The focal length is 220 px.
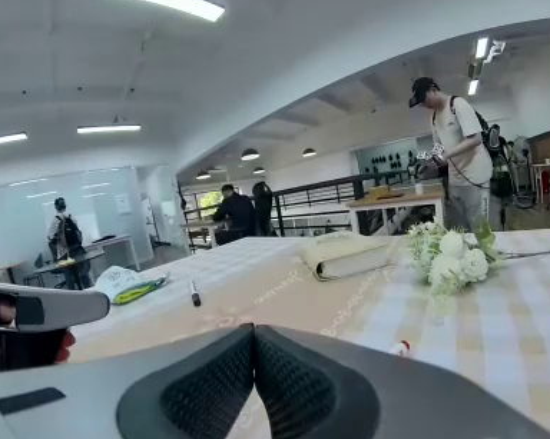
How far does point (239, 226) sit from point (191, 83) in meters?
3.608

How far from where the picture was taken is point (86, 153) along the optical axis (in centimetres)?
373.5

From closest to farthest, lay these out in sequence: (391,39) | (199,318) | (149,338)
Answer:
(149,338) < (199,318) < (391,39)

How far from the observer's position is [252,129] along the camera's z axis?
355.3 centimetres

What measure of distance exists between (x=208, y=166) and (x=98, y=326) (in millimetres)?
5475

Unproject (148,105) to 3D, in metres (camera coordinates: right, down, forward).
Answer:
(-2.839, -2.637, 4.107)

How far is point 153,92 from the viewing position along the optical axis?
3938 millimetres

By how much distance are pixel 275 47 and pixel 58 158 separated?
16.088 ft

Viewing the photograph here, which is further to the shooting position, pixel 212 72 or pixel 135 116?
pixel 135 116

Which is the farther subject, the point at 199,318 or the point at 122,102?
the point at 122,102

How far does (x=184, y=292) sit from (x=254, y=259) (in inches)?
10.23

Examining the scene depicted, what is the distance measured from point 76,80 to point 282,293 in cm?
502.5

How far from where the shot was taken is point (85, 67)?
246.1 cm

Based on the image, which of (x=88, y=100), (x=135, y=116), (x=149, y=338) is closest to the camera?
(x=149, y=338)

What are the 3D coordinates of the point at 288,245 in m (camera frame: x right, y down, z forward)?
(0.051, 0.096, 0.802)

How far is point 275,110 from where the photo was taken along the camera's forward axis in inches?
118.12

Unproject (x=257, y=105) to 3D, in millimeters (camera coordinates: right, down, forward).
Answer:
(-261, -1822, 3196)

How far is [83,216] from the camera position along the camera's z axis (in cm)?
377.3

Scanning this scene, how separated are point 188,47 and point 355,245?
4.267 metres

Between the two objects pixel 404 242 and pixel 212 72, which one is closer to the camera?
pixel 404 242

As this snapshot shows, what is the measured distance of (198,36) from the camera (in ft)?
9.145

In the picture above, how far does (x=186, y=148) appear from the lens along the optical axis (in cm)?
472.6

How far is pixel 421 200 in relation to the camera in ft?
5.004
